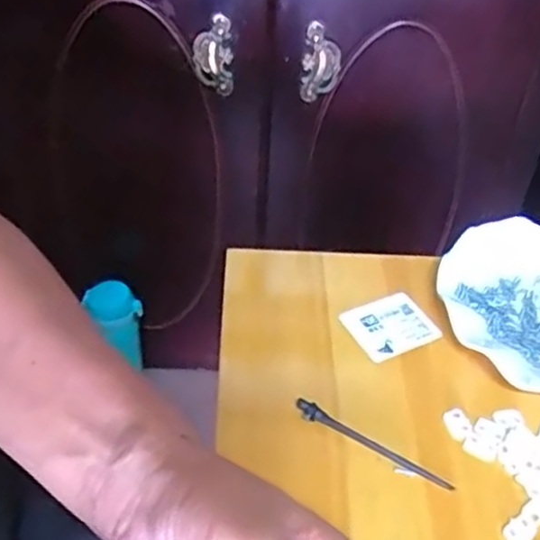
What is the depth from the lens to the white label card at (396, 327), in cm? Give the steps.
Edges: (339, 316), (441, 336)
True size across the line of sight ≈ 7.5 cm
Size in pixels = √((441 - 339)² + (336 - 316)²) = 104 px
Focal length ≈ 690 px
Distance = focal length · true size / size in pixels = 690 · 7.5 / 104 = 49.8 cm
